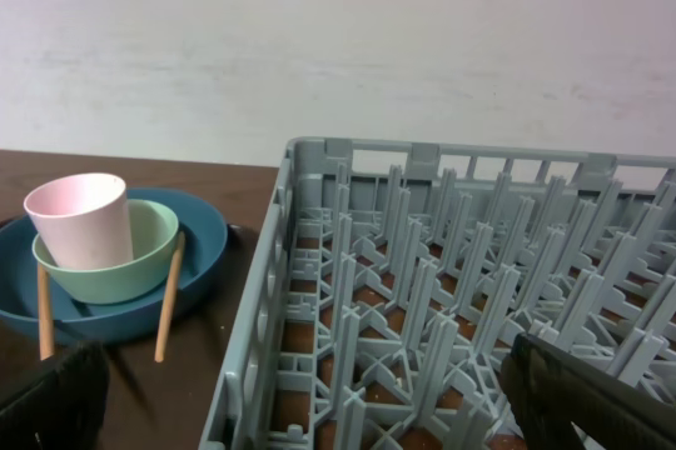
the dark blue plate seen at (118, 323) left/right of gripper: left
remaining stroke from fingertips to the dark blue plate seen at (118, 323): 0.15 m
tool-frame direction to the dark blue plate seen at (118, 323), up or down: down
